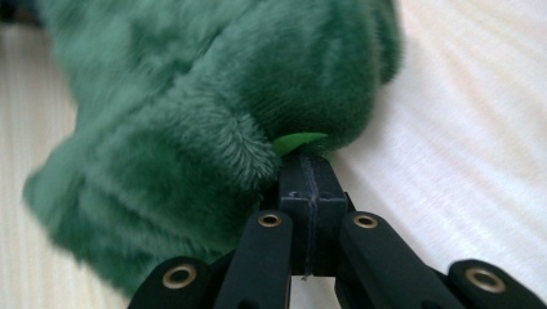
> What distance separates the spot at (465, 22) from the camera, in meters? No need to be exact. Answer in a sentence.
Looking through the camera, the spot at (465, 22) is about 0.14 meters away.
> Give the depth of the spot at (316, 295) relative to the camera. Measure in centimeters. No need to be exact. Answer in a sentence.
Along the camera's viewing axis, the spot at (316, 295) is 9 centimeters out.
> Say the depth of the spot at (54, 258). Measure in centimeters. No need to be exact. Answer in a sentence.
In this image, the depth of the spot at (54, 258) is roughly 14 centimeters.
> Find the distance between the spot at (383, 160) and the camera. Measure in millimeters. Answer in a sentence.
The spot at (383, 160) is at a depth of 122 millimeters.
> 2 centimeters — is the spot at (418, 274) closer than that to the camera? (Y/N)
N.
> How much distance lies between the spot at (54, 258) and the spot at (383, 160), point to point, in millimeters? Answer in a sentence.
The real-world distance between the spot at (54, 258) and the spot at (383, 160) is approximately 170 millimeters.
